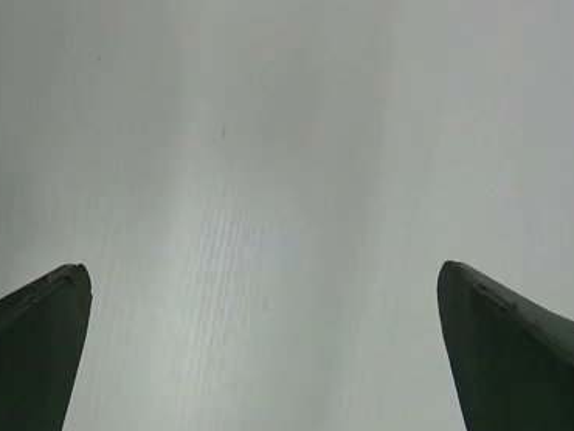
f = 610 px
Which sits in front relative to the camera, pixel [455, 284] or pixel [163, 162]? -> pixel [455, 284]
What's the distance between pixel [385, 331] and pixel [33, 324] in m? -> 0.354 m
Tell me the distance from the viewpoint to pixel [560, 402]. [m] -> 0.090 m
Pixel [385, 331] or pixel [33, 324]: which one is nearer the camera? -> pixel [33, 324]
what depth is pixel [338, 75] at
[m] -> 0.399 m
Compute the depth of pixel [222, 93] in camera coordinates. [m] -> 0.362 m
How far off is pixel [338, 75] from pixel [222, 93] in m? -> 0.084 m
